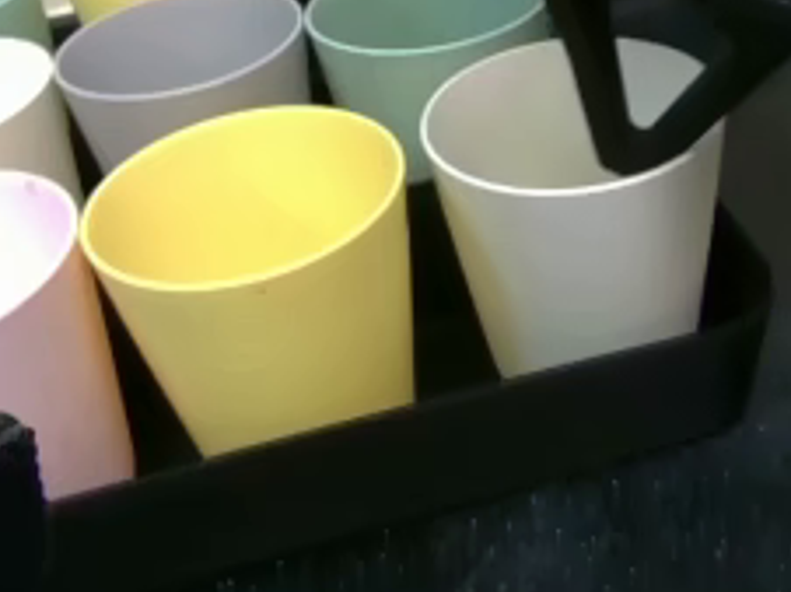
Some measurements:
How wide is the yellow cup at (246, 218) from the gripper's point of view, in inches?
The yellow cup at (246, 218): about 2.5 inches.

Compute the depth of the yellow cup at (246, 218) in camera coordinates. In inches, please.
It's 11.6 inches away.

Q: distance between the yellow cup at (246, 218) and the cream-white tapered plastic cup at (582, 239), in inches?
It comes to 3.6 inches.

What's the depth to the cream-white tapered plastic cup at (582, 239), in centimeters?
25.8 centimeters or so.

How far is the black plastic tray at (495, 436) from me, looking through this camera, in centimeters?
Estimated at 27.2 centimeters.

